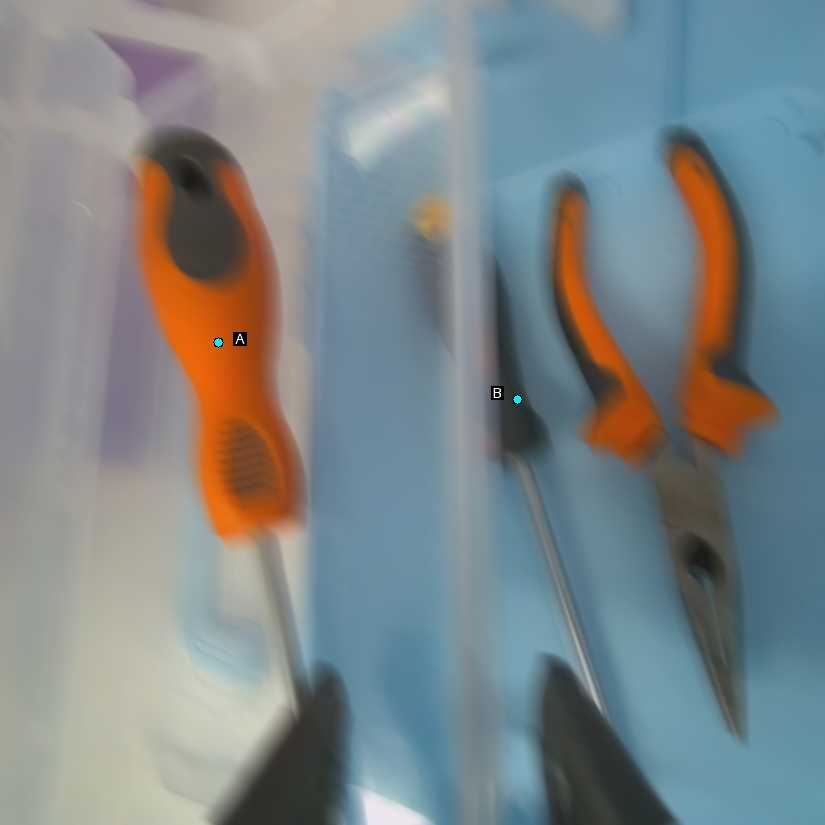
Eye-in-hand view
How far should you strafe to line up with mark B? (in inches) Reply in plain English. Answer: About 1.6 in to the right.
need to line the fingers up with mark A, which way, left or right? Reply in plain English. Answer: Going by the photo, left.
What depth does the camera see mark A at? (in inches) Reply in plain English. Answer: The camera is 4.5 in from mark A.
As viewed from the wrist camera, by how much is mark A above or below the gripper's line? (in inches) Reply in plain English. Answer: 2.1 in up relative to the gripper axis.
